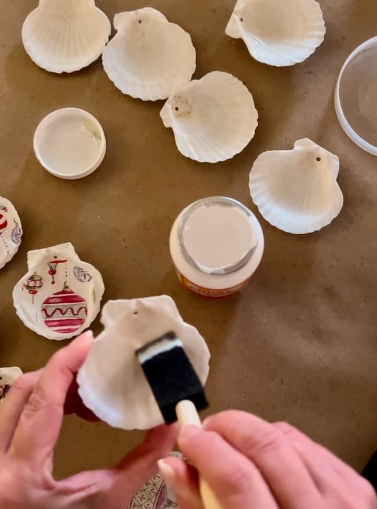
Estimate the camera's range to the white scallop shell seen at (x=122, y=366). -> 51.6 cm or so.
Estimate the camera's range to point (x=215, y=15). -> 71.9 cm or so.
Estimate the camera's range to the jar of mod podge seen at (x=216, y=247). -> 58.2 cm or so.
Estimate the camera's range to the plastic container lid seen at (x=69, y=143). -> 69.0 cm or so.
